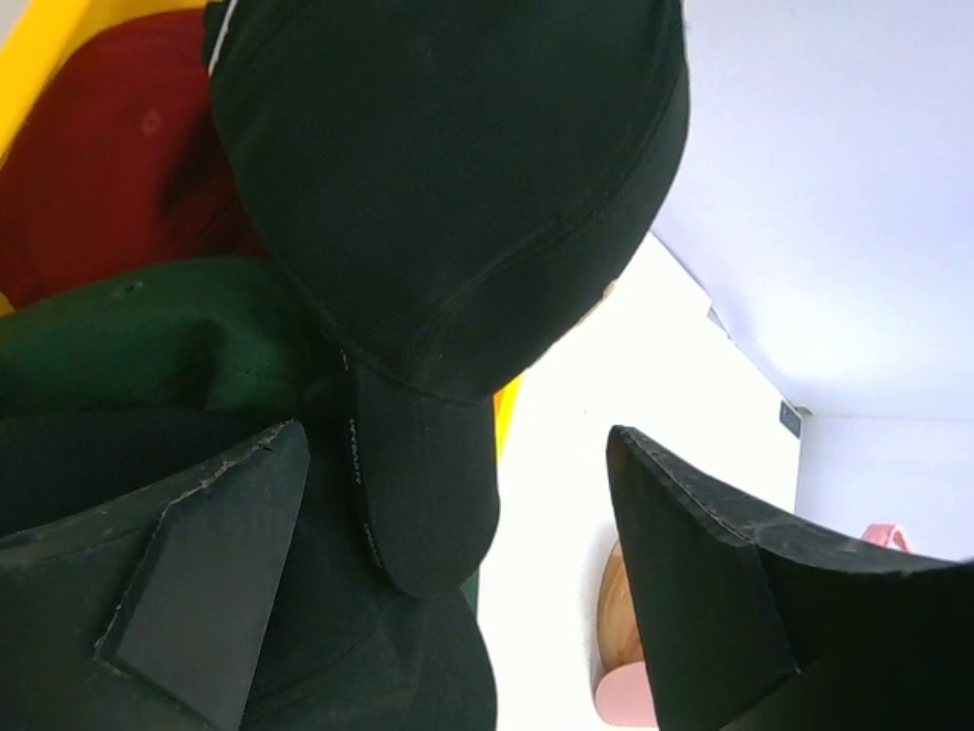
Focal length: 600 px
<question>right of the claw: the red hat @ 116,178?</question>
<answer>no</answer>
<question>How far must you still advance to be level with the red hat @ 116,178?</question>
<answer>~74 millimeters</answer>
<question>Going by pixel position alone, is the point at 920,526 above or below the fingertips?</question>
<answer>below</answer>
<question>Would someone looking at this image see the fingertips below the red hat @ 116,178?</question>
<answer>yes</answer>
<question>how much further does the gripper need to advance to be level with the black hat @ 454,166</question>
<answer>~39 millimeters</answer>
